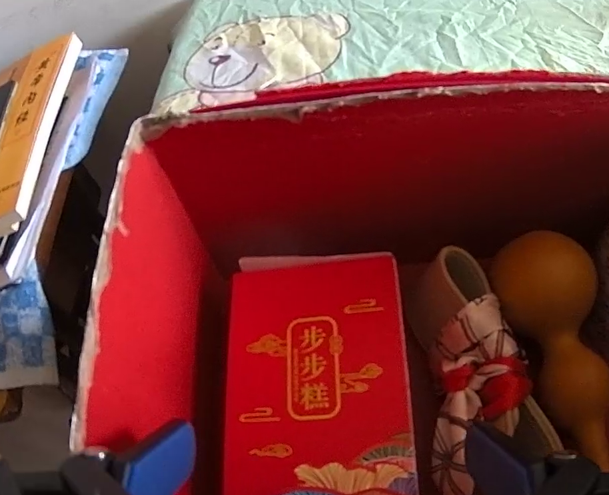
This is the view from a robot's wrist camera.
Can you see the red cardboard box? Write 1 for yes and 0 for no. 1
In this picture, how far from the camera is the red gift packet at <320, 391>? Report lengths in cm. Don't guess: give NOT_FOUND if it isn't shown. Roughly 20.6 cm
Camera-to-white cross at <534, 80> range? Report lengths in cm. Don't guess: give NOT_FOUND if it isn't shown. NOT_FOUND
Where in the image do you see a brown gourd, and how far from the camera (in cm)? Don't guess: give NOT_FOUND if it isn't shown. <556, 324>, 21.5 cm
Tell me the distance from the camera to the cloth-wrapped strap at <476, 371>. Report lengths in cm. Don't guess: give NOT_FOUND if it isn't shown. Roughly 20.4 cm
